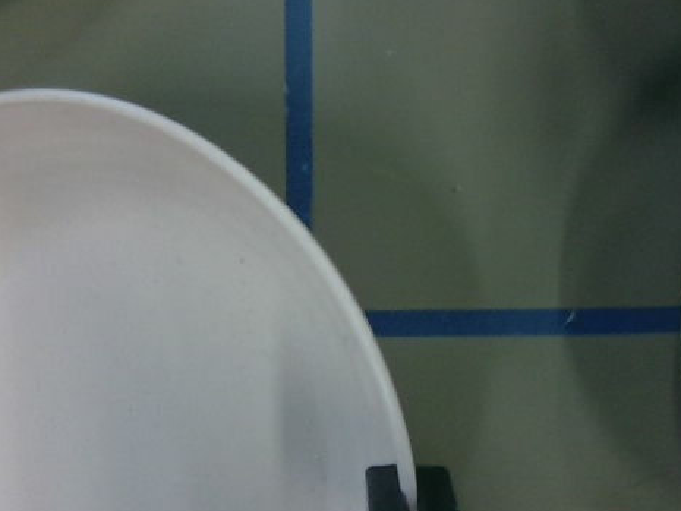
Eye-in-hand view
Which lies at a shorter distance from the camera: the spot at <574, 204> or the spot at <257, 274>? The spot at <257, 274> is nearer.
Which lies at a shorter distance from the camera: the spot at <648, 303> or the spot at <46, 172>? The spot at <46, 172> is nearer.
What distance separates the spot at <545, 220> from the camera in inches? I'd estimate 10.3 inches.
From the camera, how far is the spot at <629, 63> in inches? Its depth is about 10.0 inches.
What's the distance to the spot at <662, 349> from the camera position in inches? Depth: 10.3 inches.
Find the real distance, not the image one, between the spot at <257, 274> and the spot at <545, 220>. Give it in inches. ~5.4 inches
